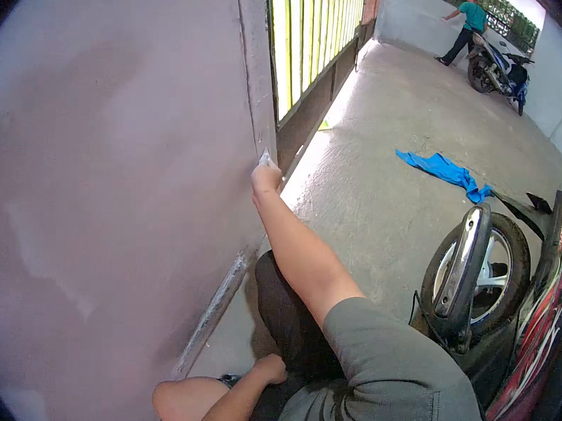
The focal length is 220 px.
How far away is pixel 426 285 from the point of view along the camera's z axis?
720mm

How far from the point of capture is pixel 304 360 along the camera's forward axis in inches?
14.51

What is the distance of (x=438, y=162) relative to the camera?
1063 mm

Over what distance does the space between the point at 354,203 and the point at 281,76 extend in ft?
2.06

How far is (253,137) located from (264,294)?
0.34 metres

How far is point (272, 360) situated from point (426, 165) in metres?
1.21

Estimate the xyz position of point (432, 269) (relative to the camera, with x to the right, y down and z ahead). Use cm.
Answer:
(63.2, 24.5, 74.0)

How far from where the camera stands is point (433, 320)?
1.426ft

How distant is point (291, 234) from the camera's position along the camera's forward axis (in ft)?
1.29

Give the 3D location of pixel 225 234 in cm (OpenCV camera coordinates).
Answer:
(-14.8, 6.3, 57.5)

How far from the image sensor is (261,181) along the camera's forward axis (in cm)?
45.8

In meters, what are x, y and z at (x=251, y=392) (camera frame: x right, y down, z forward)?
(-0.061, 0.365, 0.329)

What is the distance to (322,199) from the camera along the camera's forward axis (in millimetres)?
951

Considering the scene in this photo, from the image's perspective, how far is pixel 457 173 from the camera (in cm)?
100.7

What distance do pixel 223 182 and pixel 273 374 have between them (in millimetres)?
436

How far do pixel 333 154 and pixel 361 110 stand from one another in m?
0.48

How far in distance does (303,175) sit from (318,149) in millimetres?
199

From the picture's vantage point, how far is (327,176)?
3.322ft
